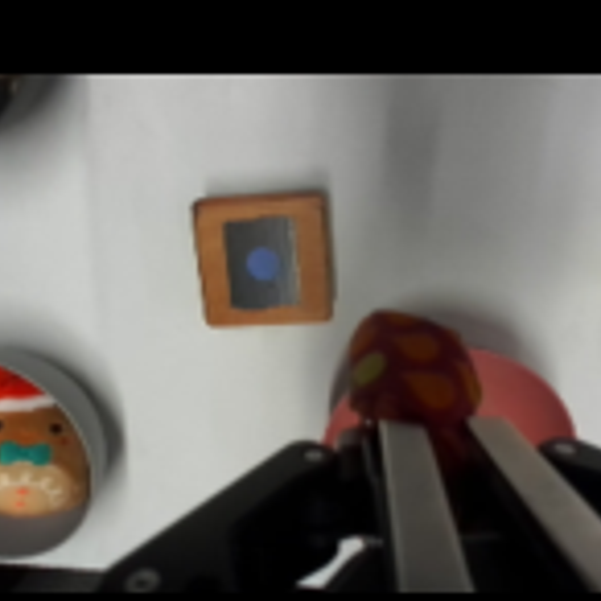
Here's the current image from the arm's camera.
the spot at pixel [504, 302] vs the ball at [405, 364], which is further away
spot at pixel [504, 302]
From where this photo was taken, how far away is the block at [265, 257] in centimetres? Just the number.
33.9
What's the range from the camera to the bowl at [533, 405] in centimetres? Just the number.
35.5
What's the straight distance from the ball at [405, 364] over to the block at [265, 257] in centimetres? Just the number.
22.1
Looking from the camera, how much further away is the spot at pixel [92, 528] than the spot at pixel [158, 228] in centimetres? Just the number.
7.0
